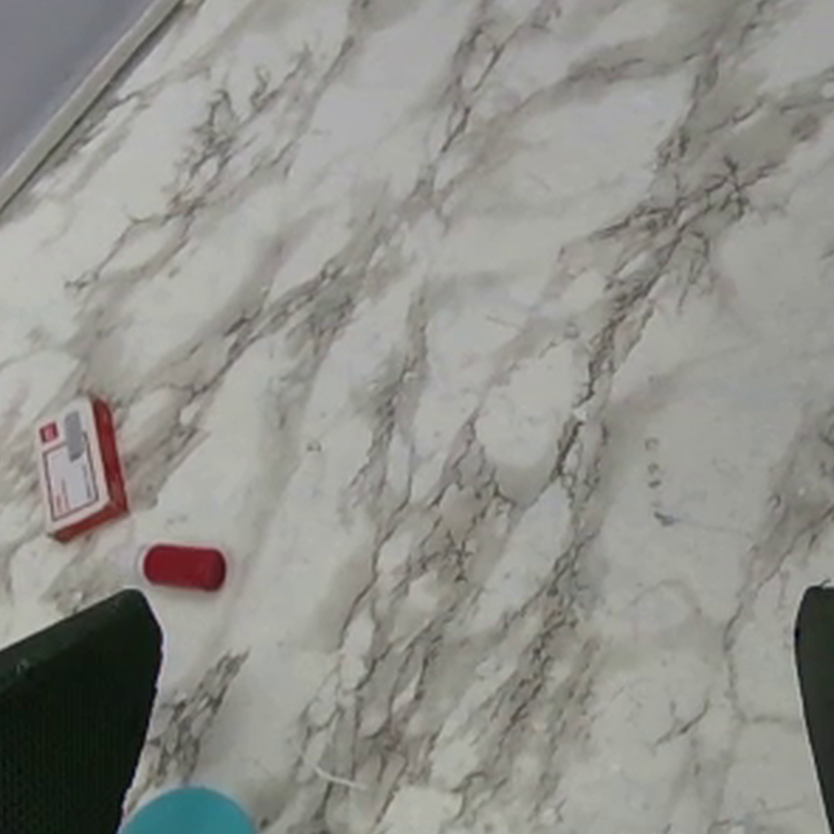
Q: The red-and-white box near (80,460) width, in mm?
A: 40 millimeters
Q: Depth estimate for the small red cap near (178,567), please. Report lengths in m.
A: 0.514 meters or so.
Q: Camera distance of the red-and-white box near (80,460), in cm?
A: About 55.6 centimeters from the camera.
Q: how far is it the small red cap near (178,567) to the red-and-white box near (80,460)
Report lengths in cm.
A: Close to 9.1 centimeters.
